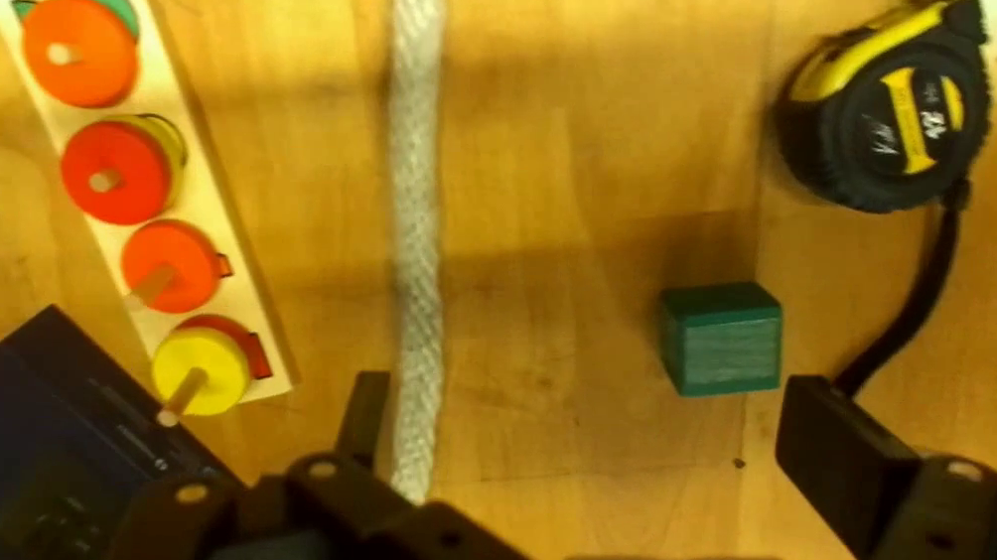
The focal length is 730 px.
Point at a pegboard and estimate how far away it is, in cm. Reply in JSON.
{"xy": [240, 301], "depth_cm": 29.0}
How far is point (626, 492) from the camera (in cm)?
33.9
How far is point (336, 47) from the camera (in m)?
0.267
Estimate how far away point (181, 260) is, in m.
0.273
